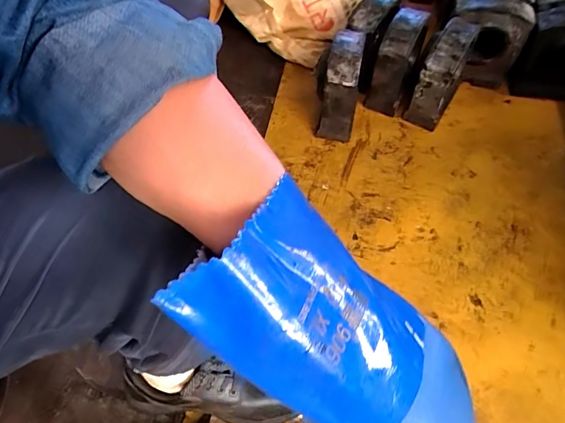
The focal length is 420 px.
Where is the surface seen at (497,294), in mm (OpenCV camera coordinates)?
(360, 139, 701)

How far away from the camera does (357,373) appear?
17.7cm

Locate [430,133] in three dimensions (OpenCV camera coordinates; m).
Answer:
(0.319, -0.170, 0.904)

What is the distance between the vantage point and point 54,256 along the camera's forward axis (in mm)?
283

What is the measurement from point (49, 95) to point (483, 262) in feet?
2.370

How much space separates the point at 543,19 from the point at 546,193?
1.035ft

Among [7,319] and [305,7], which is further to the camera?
[305,7]

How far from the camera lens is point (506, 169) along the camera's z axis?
0.849m

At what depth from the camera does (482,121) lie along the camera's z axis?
35.24 inches

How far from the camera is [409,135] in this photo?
922 millimetres

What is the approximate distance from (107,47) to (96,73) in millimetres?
15

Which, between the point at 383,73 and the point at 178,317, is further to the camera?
the point at 383,73

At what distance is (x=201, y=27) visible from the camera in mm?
231

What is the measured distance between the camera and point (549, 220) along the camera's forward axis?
79.8 centimetres

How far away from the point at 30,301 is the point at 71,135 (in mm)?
151

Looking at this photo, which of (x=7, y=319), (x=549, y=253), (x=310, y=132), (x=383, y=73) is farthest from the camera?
(x=310, y=132)

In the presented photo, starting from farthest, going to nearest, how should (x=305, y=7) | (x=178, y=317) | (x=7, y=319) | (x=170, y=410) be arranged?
(x=305, y=7)
(x=170, y=410)
(x=7, y=319)
(x=178, y=317)

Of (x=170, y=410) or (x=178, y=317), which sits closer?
(x=178, y=317)

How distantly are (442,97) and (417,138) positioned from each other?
116 mm

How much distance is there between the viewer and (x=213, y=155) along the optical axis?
0.722 ft

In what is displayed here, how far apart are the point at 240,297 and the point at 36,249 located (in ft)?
0.645

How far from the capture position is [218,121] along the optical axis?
0.230 m

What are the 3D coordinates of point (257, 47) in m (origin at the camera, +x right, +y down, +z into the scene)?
(-0.074, -0.475, 1.213)
